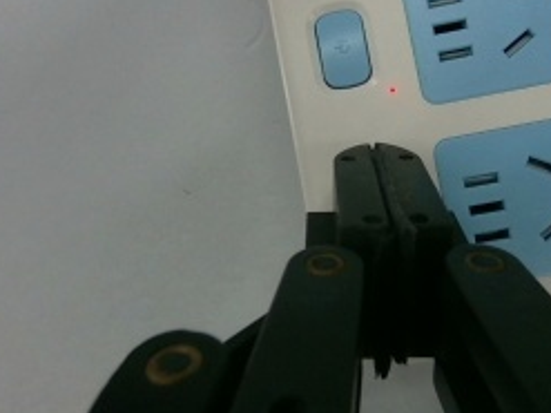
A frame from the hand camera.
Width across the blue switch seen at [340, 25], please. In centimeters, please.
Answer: 1.2 cm
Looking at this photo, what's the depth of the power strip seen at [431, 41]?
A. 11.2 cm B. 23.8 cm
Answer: A
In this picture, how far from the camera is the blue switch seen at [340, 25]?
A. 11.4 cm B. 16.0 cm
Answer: A
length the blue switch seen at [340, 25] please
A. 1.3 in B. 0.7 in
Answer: B
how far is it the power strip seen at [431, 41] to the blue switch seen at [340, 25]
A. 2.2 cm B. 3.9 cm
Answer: A
